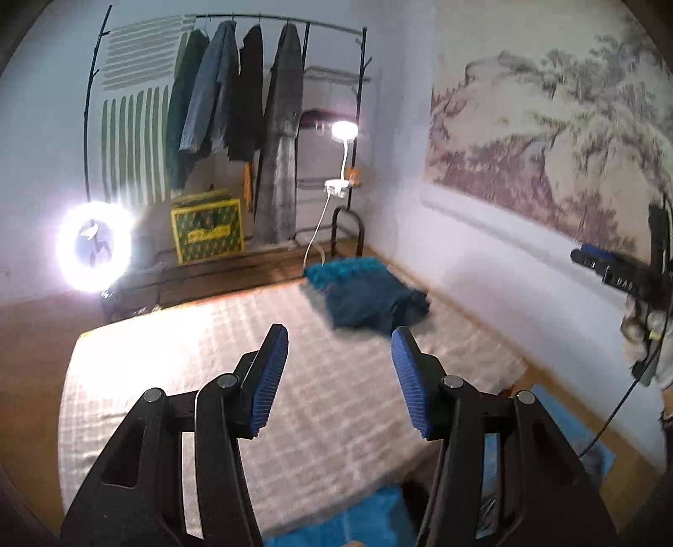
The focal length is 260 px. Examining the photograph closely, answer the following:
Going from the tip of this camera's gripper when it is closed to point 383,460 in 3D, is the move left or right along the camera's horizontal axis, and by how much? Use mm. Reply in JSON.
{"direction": "right", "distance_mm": 83}

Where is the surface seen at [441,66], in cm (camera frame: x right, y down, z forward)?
(59.5, -111.1, 106.1)

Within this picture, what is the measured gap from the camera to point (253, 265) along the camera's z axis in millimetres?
1579

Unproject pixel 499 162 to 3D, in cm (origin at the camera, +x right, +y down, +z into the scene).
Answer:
(76.0, -46.8, 96.6)

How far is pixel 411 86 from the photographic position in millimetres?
1321

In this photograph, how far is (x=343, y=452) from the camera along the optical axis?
14.57 inches

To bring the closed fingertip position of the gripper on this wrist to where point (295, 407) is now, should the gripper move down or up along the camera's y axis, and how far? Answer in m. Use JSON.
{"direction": "down", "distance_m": 0.253}

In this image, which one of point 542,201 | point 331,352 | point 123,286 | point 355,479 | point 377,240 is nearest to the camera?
point 355,479

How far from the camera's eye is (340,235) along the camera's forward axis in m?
1.79

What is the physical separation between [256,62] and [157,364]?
107.8cm

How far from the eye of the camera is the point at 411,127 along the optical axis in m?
1.42

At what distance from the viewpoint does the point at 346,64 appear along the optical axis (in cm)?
129.2

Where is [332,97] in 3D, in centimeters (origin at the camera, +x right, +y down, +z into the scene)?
(-2.5, -100.0, 133.4)

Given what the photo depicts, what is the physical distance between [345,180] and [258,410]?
131.9 cm

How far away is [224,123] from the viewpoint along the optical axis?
0.81 metres

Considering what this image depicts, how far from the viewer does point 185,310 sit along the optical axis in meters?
0.68

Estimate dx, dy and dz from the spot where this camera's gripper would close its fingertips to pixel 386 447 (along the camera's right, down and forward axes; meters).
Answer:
(0.092, 0.303, 0.250)

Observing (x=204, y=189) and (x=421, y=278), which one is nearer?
(x=204, y=189)

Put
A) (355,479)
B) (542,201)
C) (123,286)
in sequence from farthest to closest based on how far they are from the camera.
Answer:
(123,286) > (542,201) > (355,479)

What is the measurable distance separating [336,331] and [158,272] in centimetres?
103.4

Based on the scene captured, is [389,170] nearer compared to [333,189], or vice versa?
[333,189]

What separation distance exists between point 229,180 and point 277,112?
20.94 inches

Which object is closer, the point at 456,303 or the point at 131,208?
the point at 131,208

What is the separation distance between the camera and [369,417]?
443 millimetres

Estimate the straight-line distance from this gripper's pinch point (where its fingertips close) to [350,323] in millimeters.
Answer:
562

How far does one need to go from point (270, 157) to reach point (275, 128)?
127mm

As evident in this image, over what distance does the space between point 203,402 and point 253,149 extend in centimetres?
103.3
